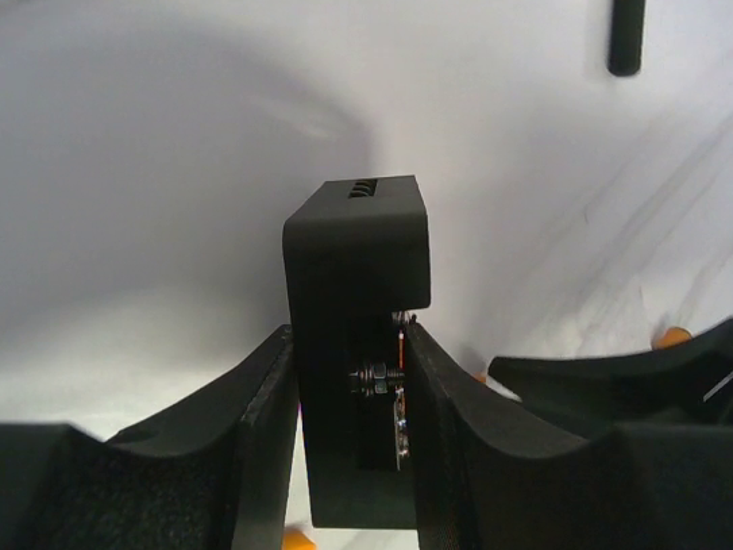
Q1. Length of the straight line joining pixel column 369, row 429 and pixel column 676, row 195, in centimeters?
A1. Estimated: 40.3 centimeters.

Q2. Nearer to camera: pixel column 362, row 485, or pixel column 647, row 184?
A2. Pixel column 362, row 485 is closer.

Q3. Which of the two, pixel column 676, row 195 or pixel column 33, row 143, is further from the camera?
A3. I think pixel column 676, row 195.

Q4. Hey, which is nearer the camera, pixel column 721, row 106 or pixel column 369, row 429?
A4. Pixel column 369, row 429 is closer to the camera.

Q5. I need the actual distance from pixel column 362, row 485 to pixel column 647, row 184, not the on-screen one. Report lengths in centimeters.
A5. My estimate is 35.2 centimeters.

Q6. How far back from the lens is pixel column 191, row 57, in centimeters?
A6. I'd say 16.1 centimeters.

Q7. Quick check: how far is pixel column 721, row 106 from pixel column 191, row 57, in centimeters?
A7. Roughly 49.3 centimeters in a straight line.

